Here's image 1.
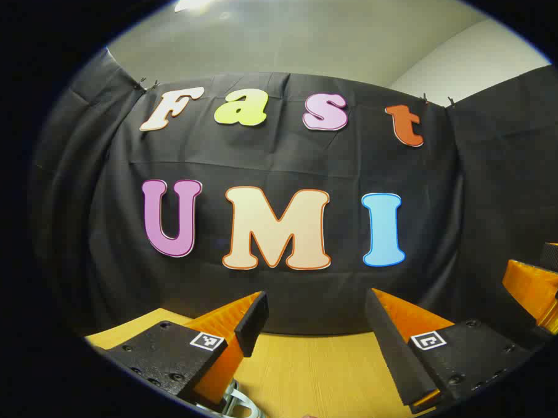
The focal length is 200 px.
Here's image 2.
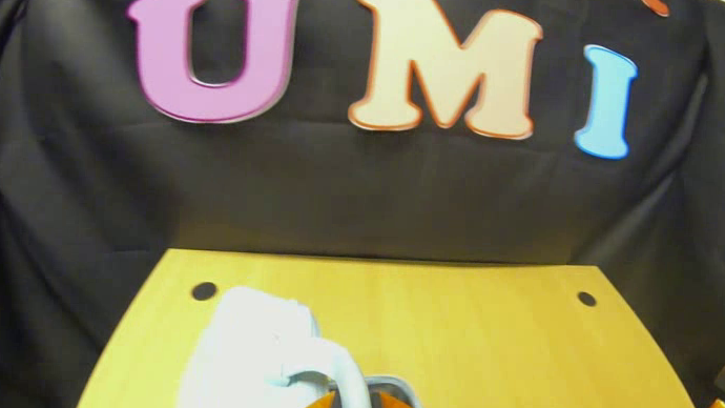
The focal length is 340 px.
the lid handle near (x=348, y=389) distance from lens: 11.9 cm
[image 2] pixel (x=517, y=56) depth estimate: 49.6 cm
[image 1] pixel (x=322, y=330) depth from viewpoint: 56.6 cm
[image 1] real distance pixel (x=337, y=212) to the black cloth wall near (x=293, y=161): 23.9 cm
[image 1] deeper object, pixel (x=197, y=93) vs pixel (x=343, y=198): Pixel (x=197, y=93)
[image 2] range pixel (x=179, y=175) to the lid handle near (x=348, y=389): 61.2 cm
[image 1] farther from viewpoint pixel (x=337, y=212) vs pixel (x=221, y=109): Pixel (x=221, y=109)
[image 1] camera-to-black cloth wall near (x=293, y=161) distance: 64.0 cm
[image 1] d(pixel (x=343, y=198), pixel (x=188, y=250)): 54.7 cm
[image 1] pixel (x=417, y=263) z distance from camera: 53.4 cm
